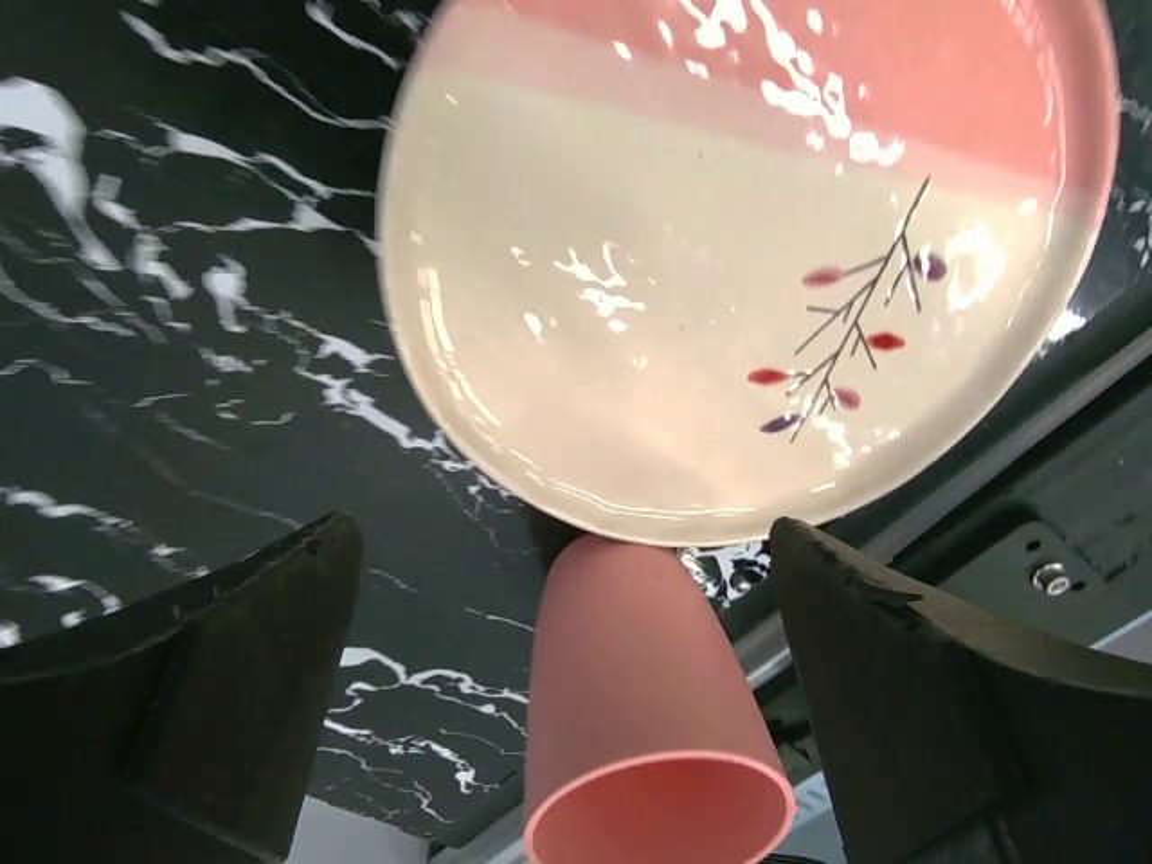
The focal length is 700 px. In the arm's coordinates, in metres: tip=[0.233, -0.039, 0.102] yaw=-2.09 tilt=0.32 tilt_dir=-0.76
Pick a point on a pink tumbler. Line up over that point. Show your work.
Pink tumbler: at (625, 760)
Going straight down, the gripper lands at: (550, 348)
Gap right in the picture ≈ 0.014 m
Gap up in the picture ≈ -0.069 m
Picture right, in the arm's axes = (cos(yaw), sin(yaw)) = (cos(-2.09), sin(-2.09)) = (-0.496, -0.868)
Picture up, in the arm's axes = (-sin(yaw), cos(yaw)) = (0.868, -0.496)
Move = gap right × picture right + gap up × picture up = 0.014 × (-0.496, -0.868) + (-0.069) × (0.868, -0.496) = (-0.067, 0.022) m
New position = tip + move = (0.233, -0.039) + (-0.067, 0.022) = (0.166, -0.017) m
Distance to move = √((-0.067)² + 0.022²) = 0.071 m
Lined up already (within 0.02 m)? 0.071 ≥ 0.02, so no
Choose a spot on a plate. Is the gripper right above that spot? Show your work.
Plate: at (726, 256)
Going straight down, the gripper lands at: (550, 348)
Gap right in the picture ≈ 0.054 m
Gap up in the picture ≈ 0.031 m
Picture right, in the arm's axes = (cos(yaw), sin(yaw)) = (cos(-2.09), sin(-2.09)) = (-0.496, -0.868)
Picture up, in the arm's axes = (-sin(yaw), cos(yaw)) = (0.868, -0.496)
Move = gap right × picture right + gap up × picture up = 0.054 × (-0.496, -0.868) + 0.031 × (0.868, -0.496) = (0.000, -0.062) m
New position = tip + move = (0.233, -0.039) + (0.000, -0.062) = (0.233, -0.101) m
Distance to move = √(0.000² + (-0.062)²) = 0.062 m
Lined up (within 0.02 m)? 0.062 ≥ 0.02, so no
